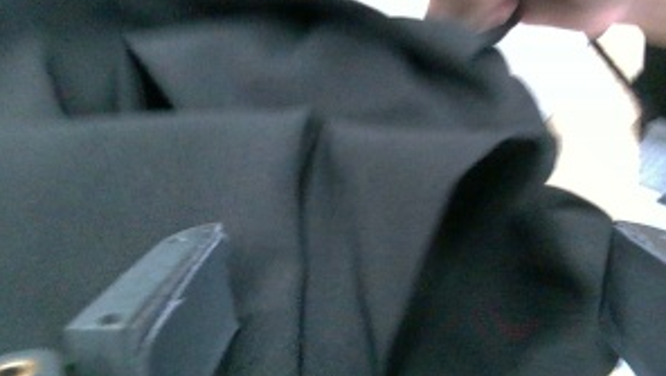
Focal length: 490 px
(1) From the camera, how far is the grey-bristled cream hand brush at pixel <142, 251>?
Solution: No grey-bristled cream hand brush in view.
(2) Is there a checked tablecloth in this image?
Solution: No.
(3) Point to the black cloth.
Solution: <340, 174>
(4) I'm wondering how far the surface at <340, 212> is from the surface at <491, 356>.
Solution: 6.9 centimeters.
